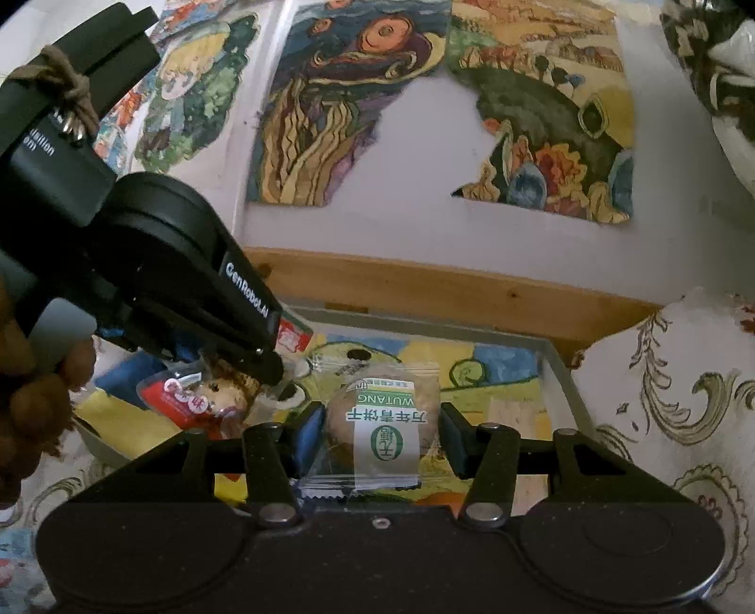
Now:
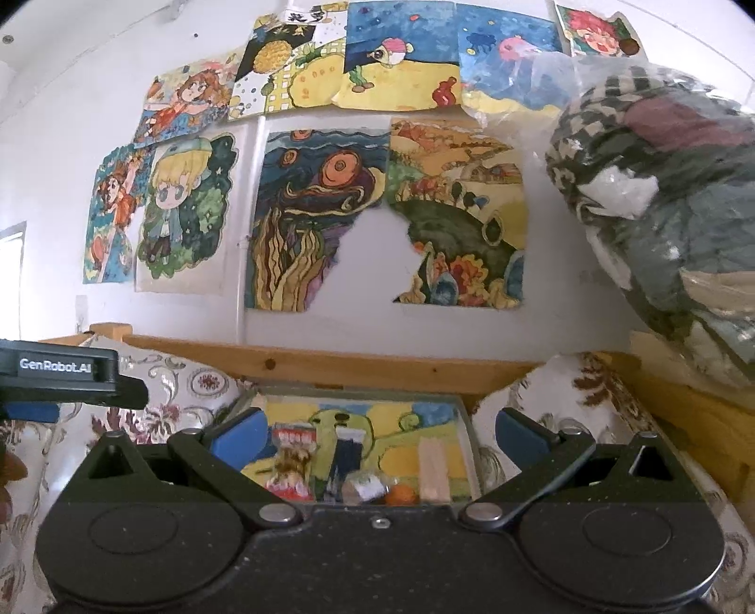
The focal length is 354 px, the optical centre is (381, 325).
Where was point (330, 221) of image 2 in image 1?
[369, 90]
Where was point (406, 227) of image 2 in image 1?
[473, 99]
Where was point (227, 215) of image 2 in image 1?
[237, 93]
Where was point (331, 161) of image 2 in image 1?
[374, 26]
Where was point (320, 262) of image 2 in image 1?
[351, 140]
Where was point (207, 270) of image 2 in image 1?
[206, 158]
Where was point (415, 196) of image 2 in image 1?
[486, 63]
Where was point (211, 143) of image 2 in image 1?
[230, 25]
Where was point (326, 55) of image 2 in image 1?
out of view
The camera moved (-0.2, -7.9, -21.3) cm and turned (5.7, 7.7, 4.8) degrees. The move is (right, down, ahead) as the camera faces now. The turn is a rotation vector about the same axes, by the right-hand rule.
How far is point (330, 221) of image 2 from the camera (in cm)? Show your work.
Same point in image 1: (369, 90)
Lens distortion: too large to triangulate
Depth ≈ 63.9 cm
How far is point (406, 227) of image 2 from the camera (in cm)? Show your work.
Same point in image 1: (473, 99)
Lens distortion: too large to triangulate
Depth ≈ 62.8 cm
